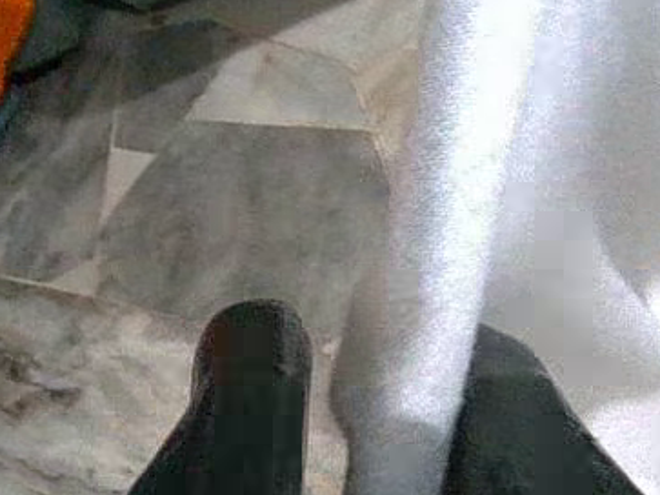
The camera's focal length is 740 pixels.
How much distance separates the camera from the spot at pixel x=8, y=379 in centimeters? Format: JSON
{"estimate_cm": 110.3}
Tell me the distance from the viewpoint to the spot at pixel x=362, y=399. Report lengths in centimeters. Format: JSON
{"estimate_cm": 7.4}
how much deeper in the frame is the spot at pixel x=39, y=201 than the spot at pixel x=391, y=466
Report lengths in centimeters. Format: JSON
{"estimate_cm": 110.7}
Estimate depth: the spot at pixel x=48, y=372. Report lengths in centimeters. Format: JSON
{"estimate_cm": 107.1}
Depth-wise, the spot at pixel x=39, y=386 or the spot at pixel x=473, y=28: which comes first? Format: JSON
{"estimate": "spot at pixel x=473, y=28"}
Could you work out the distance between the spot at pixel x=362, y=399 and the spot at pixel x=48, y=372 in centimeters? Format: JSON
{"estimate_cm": 109.6}
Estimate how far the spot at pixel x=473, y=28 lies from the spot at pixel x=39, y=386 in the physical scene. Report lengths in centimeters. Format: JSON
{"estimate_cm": 112.2}
